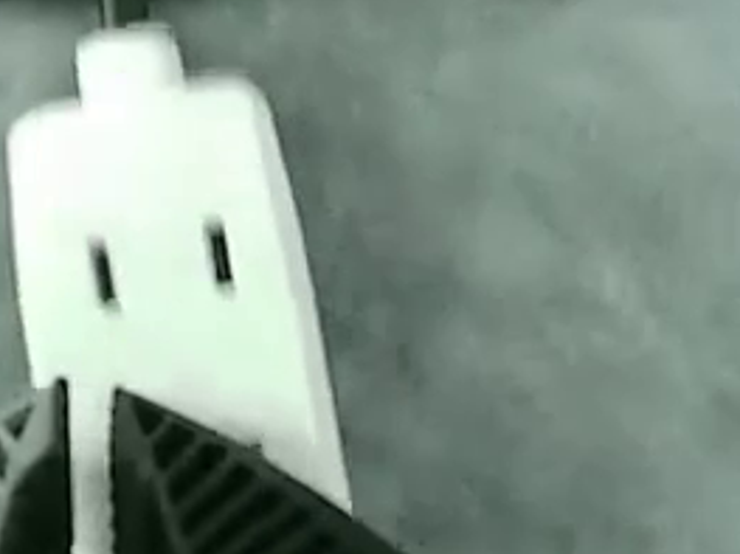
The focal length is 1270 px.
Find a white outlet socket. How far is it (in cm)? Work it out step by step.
Pixel: (164, 254)
Edges: (23, 334), (310, 277)
Apparent size = √((310 − 23)² + (334 − 277)²) = 293 px
Actual size ≈ 3.0 cm
Distance = focal length × actual size / apparent size = 1270 × 3.0 / 293 = 13.0 cm
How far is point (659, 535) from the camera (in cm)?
15.0
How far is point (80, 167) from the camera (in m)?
0.130
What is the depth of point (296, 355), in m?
0.127
